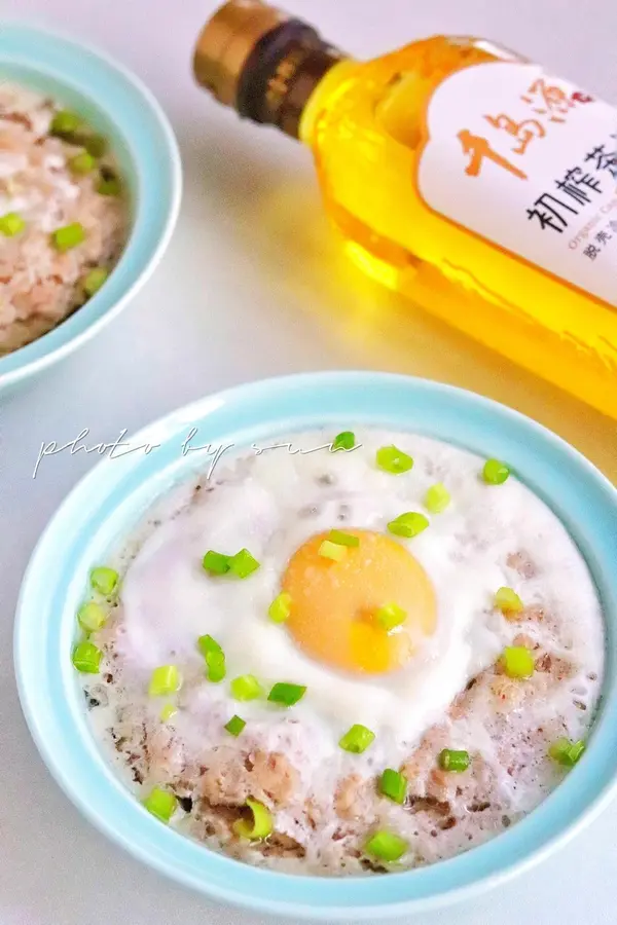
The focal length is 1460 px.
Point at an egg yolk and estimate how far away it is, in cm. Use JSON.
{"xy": [357, 602], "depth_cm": 36.9}
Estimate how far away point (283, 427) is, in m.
0.41
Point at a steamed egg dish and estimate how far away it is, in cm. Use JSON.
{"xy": [343, 654], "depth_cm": 36.4}
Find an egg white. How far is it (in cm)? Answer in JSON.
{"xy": [327, 505], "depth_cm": 38.9}
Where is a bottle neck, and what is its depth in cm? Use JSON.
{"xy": [284, 75], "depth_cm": 43.4}
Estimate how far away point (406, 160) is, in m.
0.43
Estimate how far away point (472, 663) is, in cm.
36.7
